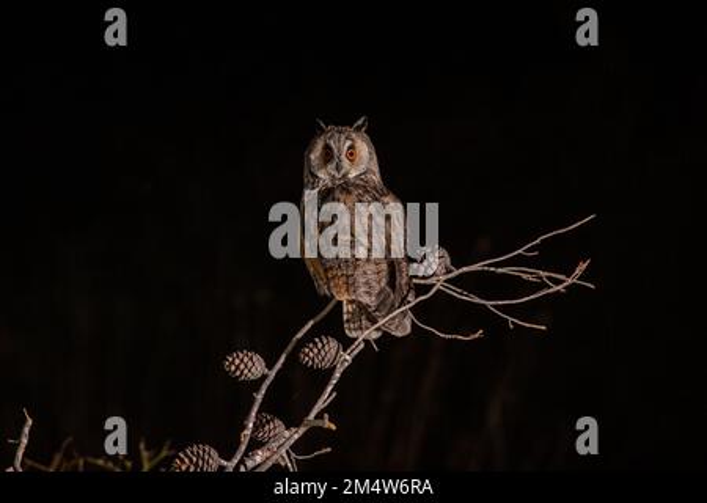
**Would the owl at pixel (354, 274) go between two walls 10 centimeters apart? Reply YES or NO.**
NO

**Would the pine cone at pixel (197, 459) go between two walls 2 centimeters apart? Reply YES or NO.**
NO

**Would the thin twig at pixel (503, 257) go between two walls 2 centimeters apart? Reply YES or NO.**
YES

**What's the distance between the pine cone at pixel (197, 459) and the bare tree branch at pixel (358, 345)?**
The distance is about 30.2 centimeters.

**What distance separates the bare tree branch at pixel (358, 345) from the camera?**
The camera is 245.2 centimeters from the bare tree branch at pixel (358, 345).

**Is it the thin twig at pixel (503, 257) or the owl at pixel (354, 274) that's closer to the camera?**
The thin twig is closer to the camera.

